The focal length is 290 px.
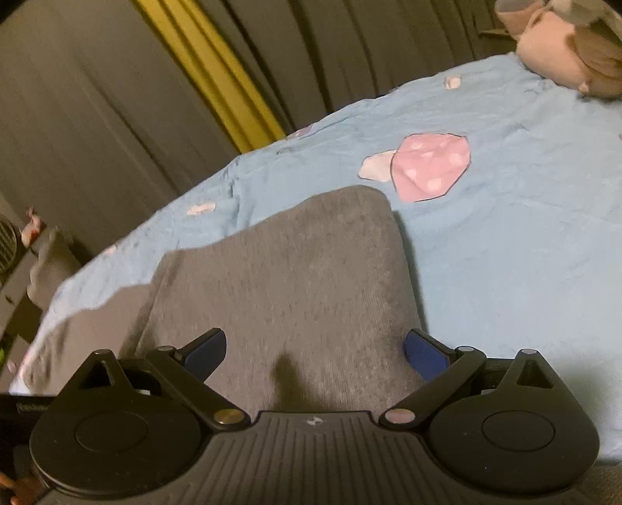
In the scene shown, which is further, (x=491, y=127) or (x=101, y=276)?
(x=101, y=276)

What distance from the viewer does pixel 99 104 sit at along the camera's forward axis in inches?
37.58

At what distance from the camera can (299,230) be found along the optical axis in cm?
23.3

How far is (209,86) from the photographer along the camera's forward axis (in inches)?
39.48

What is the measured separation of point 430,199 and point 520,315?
15.1 centimetres

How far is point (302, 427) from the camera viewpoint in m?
0.05

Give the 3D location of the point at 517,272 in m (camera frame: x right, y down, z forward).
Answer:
(0.144, 0.005, 0.172)

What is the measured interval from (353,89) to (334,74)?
102 mm

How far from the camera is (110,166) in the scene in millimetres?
1198

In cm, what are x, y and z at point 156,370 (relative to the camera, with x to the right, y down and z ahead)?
(-4.7, 3.1, 7.4)

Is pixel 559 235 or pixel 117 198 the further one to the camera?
pixel 117 198

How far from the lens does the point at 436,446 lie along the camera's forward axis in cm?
4.6

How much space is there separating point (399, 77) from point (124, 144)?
133.2 centimetres

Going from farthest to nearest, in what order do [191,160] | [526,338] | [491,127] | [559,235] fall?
[191,160], [491,127], [559,235], [526,338]

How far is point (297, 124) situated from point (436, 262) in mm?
1177

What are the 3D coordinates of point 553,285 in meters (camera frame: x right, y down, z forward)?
(0.163, 0.014, 0.150)

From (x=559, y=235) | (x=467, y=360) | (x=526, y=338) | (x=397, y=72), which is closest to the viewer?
(x=467, y=360)

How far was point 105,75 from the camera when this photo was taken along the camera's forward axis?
862 mm

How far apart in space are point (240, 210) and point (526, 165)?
1.271 feet

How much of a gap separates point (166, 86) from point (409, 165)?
121.3cm

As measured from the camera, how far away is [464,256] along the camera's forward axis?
0.21 metres

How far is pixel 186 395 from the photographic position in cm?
6.4

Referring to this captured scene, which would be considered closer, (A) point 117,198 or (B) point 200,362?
(B) point 200,362
